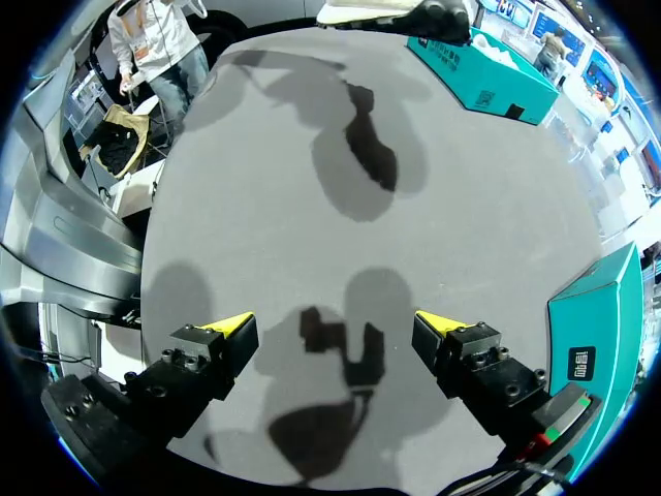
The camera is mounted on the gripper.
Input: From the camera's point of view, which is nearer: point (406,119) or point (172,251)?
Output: point (172,251)
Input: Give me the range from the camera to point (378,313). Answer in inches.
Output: 8.7 inches
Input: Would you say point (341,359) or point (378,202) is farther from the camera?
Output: point (378,202)
